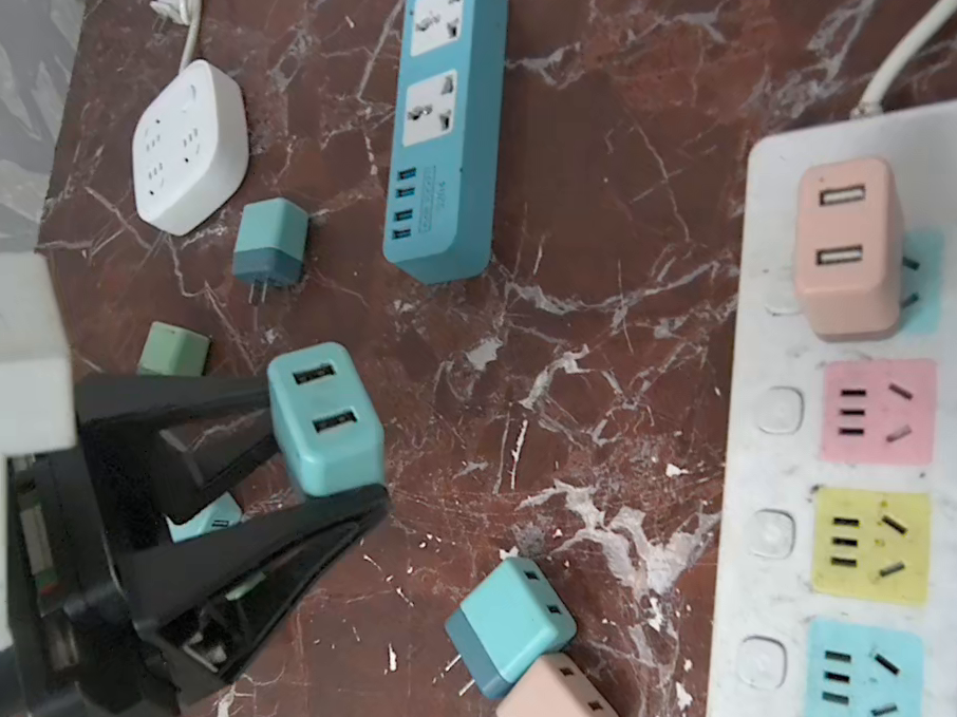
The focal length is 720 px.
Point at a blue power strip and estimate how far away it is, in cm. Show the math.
Pixel: (455, 11)
Endpoints: (397, 115), (498, 122)
Span in pixels = sqrt((498 - 397)^2 + (122 - 115)^2) = 101 px
True span: about 5.6 cm
Depth = focal length * true span / span in pixels = 720 * 5.6 / 101 = 39.9 cm
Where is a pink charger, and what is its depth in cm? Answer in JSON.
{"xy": [850, 213], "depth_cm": 21.3}
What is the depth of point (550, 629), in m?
0.303
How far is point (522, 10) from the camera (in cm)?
39.7
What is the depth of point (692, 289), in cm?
31.8
